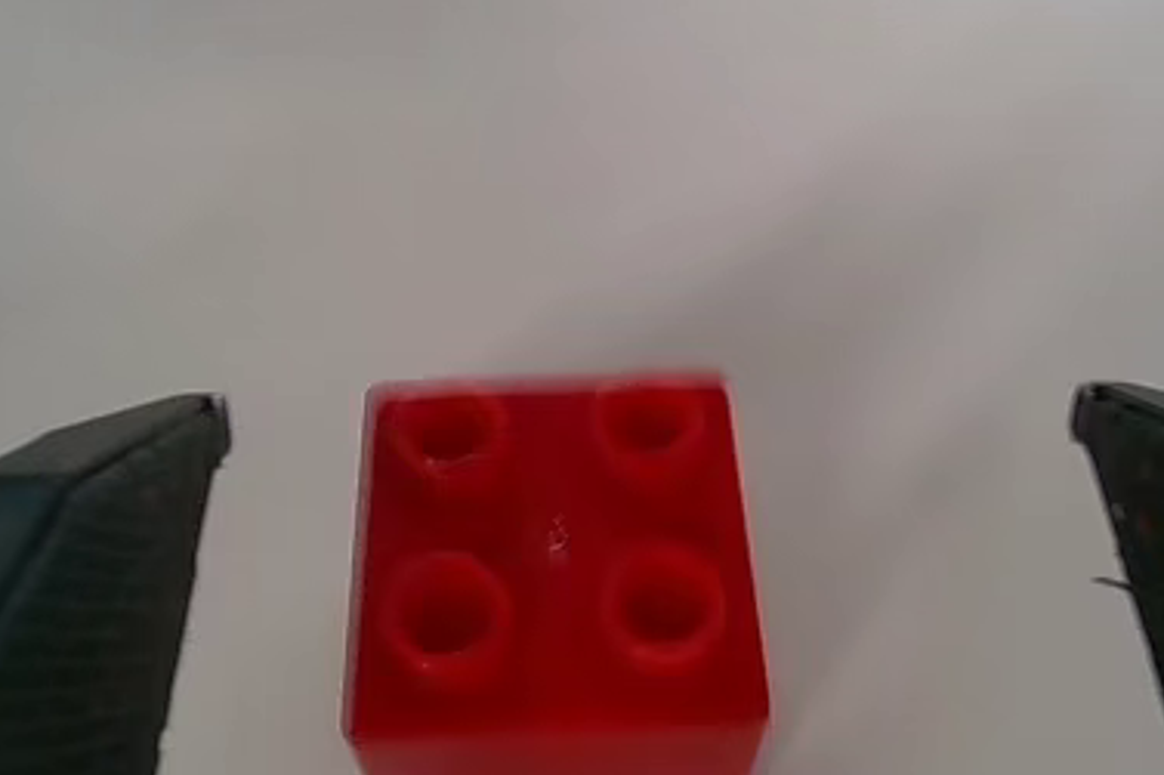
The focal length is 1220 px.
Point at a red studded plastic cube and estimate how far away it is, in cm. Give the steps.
Location: (554, 646)
Endpoints: (354, 627), (758, 617)
Span in the image = √((758 - 354)² + (627 - 617)²) = 404 px
Actual span ≈ 3.3 cm
Distance = focal length × actual span / span in the image = 1220 × 3.3 / 404 = 10.0 cm
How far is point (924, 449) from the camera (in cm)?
14.5
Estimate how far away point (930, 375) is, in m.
0.153
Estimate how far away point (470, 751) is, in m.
0.097
